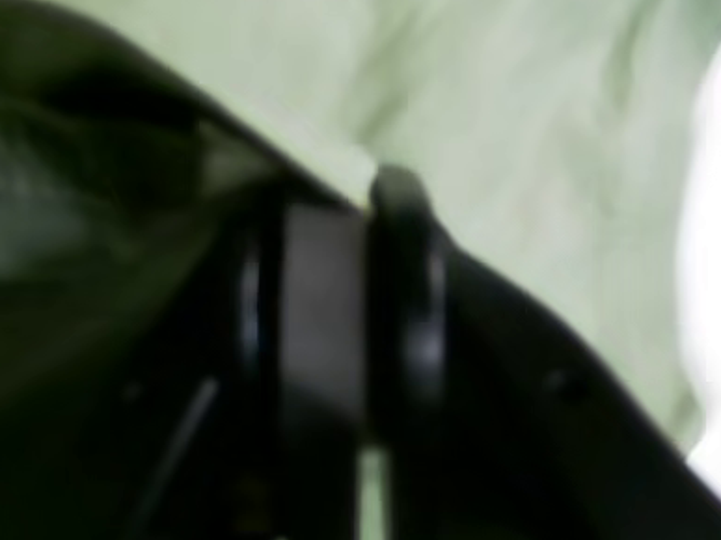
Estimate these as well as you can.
The surface at x=494, y=82 and the surface at x=500, y=352 are 0.17 m apart.
When the surface at x=500, y=352 and the surface at x=658, y=62 are compared by distance to the camera, the closer is the surface at x=500, y=352.
The distance from the camera to the surface at x=645, y=64 comes out to 0.28 m.
Depth comparison of the surface at x=720, y=416 and the surface at x=332, y=114: the farther is the surface at x=720, y=416.
Looking through the camera, the surface at x=494, y=82 is about 0.25 m away.
Between the surface at x=332, y=114 and the surface at x=645, y=64, the distance is 0.10 m.
The surface at x=440, y=423 lies at roughly 0.09 m from the camera.
The Euclidean distance from the surface at x=440, y=423 to the surface at x=720, y=416 measures 0.21 m.
